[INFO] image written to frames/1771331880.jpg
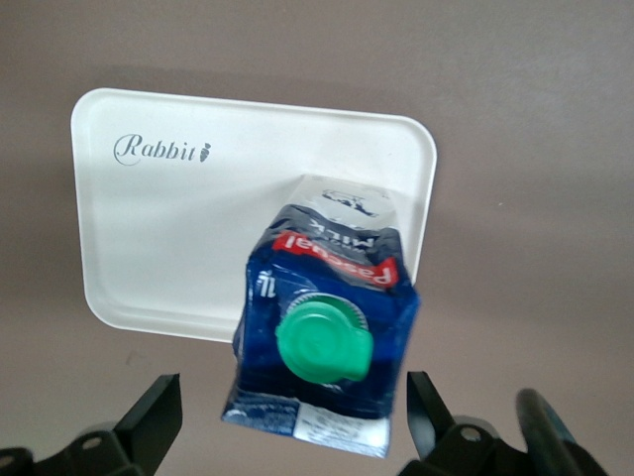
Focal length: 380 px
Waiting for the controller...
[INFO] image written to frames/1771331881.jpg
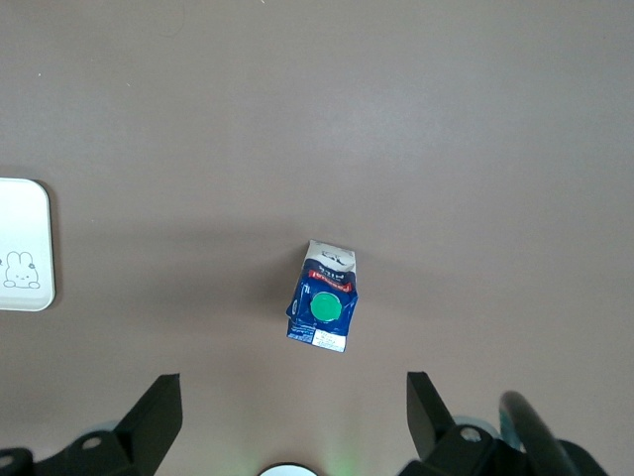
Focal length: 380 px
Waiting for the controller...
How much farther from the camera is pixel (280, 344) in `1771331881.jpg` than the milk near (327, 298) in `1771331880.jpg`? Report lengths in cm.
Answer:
51.4 cm.
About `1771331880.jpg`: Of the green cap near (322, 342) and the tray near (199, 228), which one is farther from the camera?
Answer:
The tray.
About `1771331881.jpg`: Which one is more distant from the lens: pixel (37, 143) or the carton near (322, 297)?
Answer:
Pixel (37, 143).
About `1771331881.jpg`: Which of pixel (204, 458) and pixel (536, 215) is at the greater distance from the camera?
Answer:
Pixel (204, 458).
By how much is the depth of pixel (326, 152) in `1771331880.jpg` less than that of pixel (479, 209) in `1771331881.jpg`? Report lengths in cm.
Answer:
29.1 cm.
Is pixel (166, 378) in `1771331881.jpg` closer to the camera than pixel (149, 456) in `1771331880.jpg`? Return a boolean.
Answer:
False
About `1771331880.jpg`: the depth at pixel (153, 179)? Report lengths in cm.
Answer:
33.8 cm.
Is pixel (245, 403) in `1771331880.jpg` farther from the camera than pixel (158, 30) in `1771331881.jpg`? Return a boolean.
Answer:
False
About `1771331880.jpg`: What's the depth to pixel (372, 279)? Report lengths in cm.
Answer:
16.4 cm.
